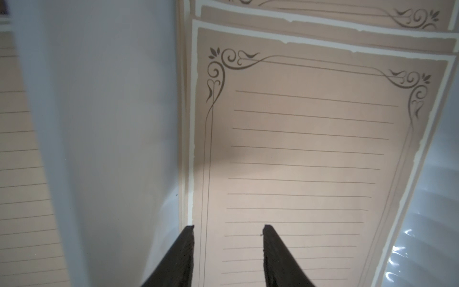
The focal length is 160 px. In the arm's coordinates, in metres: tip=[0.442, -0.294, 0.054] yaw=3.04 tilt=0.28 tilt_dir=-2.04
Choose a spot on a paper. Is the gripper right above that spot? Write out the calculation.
Paper: at (313, 116)
Where the gripper would land: (224, 201)
Offset right in the image ≈ 0.065 m
Offset up in the image ≈ 0.063 m
Image right, in the arm's axes = (cos(yaw), sin(yaw)) = (cos(3.04), sin(3.04)) = (-0.995, 0.101)
Image up, in the arm's axes = (-sin(yaw), cos(yaw)) = (-0.101, -0.995)
Move = offset right × image right + offset up × image up = 0.065 × (-0.995, 0.101) + 0.063 × (-0.101, -0.995) = (-0.071, -0.056) m
Goal = tip + move = (0.442, -0.294) + (-0.071, -0.056) = (0.371, -0.350) m
Distance to move = √((-0.071)² + (-0.056)²) = 0.090 m
Lined up (within 0.02 m)? 0.090 ≥ 0.02, so no
